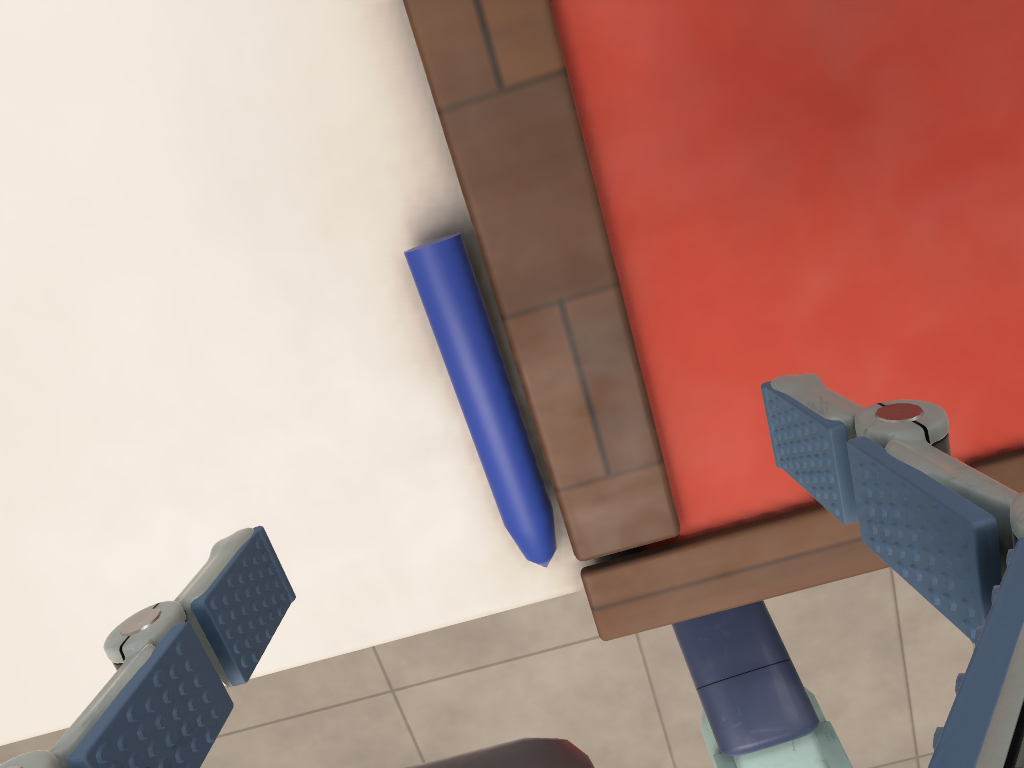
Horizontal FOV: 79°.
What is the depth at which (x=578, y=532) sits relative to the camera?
0.912ft

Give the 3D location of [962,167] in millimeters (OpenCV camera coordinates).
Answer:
(177, -85, 243)

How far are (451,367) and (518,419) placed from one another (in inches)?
1.46

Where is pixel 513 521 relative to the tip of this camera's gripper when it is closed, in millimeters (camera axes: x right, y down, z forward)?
(-1, 31, 107)

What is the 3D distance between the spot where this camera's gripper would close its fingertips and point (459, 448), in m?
0.120

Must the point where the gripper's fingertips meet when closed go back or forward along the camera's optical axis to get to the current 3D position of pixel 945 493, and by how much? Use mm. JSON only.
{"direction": "back", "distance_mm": 71}

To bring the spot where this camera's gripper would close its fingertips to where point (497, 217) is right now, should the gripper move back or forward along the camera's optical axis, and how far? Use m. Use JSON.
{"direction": "forward", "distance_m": 0.068}

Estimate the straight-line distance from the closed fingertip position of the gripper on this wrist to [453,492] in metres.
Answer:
0.129

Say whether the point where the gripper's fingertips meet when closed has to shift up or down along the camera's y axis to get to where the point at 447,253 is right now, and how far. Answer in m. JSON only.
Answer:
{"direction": "up", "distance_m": 0.080}

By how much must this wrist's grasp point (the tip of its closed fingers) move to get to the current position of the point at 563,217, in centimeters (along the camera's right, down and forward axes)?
(1.8, -9.4, 6.9)

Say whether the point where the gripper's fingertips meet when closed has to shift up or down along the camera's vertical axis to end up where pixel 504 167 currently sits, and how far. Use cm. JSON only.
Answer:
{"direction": "up", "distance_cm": 11.1}

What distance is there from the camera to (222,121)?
245mm

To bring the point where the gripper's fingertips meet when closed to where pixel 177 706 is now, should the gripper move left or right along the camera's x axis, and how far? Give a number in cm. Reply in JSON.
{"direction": "left", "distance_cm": 6.7}

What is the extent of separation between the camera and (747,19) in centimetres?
22.7

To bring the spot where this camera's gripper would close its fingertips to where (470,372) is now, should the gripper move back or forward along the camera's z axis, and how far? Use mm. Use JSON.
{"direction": "forward", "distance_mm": 83}

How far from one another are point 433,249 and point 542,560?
14.8 centimetres

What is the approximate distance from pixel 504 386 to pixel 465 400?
0.057ft

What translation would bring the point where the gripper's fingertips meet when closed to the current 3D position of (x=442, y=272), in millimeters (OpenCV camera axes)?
(-28, -73, 70)

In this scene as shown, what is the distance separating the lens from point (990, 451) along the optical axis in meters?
0.279

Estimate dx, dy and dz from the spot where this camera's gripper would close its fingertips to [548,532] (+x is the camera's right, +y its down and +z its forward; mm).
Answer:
(15, 37, 112)
